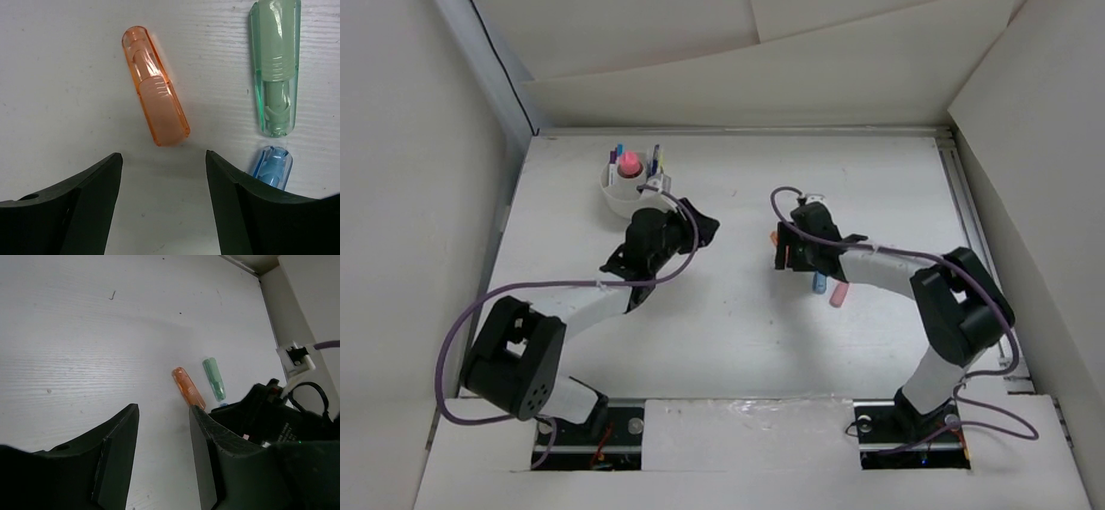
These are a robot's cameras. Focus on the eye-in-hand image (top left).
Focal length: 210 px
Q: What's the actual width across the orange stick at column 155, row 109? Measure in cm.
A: 2.5 centimetres
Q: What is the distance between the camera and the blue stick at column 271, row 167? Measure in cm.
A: 13.6 centimetres
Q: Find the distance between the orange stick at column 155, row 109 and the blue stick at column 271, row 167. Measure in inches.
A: 3.4 inches
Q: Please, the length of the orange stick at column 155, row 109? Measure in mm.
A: 84 millimetres
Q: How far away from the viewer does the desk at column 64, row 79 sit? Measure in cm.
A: 16.5 centimetres
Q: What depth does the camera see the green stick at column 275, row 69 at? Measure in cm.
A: 12.3 centimetres
